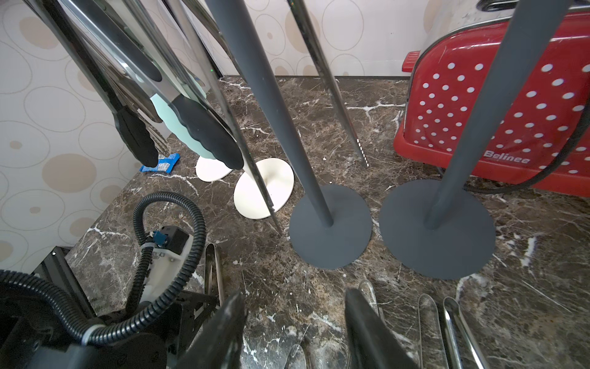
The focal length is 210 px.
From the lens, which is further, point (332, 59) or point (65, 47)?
point (332, 59)

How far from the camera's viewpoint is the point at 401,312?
25.9 cm

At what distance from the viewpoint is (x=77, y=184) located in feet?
1.948

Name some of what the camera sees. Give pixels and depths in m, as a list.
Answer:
- toaster (521, 130): 0.230 m

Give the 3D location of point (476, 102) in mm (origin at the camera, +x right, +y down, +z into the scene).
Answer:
(127, -52, 144)

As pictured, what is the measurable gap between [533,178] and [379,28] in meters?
0.393

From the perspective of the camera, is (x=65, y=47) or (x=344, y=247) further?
(x=344, y=247)

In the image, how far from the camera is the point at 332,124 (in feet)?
1.545

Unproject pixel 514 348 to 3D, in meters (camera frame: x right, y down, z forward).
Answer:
(0.230, 0.161, 0.214)

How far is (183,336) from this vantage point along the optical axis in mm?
245

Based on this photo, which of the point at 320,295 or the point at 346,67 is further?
the point at 346,67

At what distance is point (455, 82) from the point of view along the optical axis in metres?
0.230

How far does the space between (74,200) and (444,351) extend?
892 mm

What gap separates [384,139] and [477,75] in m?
0.190

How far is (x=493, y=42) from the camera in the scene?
0.194 m

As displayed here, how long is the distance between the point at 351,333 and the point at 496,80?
155mm

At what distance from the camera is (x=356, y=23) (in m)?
0.471

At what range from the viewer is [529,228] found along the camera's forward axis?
0.852ft
